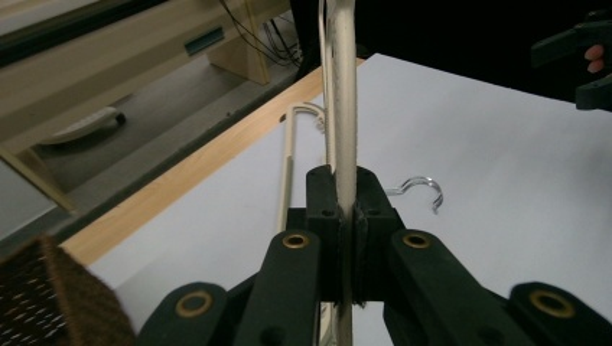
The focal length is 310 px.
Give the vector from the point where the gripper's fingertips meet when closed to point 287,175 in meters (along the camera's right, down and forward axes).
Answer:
(-0.037, -0.004, 0.345)

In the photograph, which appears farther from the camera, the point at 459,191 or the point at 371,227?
the point at 459,191

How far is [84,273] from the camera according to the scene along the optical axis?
12.57 inches

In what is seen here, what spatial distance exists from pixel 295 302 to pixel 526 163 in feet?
1.530

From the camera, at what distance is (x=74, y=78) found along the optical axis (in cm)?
118.2

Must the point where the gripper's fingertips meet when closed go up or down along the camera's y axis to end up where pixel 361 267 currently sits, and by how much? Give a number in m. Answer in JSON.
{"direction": "down", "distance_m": 0.017}

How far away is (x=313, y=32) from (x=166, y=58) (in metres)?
0.694

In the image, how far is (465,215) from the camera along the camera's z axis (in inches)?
14.74

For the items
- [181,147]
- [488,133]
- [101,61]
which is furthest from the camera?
[181,147]

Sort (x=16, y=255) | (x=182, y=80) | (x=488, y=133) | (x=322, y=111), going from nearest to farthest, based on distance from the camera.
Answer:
(x=16, y=255) → (x=488, y=133) → (x=322, y=111) → (x=182, y=80)

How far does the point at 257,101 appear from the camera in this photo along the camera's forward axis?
1723 millimetres

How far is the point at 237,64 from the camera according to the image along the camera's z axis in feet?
6.236

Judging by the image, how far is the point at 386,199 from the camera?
8.8cm

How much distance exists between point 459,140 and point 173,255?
42.8 cm

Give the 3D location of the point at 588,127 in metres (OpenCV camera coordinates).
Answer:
(0.399, -0.064, 0.440)

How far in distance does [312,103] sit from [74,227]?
1254 mm

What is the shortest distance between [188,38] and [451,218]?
143.6cm

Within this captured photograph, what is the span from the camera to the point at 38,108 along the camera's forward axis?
1.142m

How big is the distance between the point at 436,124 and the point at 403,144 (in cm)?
7.1

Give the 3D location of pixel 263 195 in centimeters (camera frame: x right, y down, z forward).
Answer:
(-6.1, 3.2, 44.4)

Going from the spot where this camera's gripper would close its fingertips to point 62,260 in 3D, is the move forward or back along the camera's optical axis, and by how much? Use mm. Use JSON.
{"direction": "forward", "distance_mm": 175}

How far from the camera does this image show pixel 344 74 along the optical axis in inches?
3.12

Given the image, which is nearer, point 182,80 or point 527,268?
point 527,268

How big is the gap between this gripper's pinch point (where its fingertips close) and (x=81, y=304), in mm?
268

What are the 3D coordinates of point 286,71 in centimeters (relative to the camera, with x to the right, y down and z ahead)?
(-12.1, -61.4, 189.2)

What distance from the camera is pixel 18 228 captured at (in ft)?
4.004

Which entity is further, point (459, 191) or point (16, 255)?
point (459, 191)
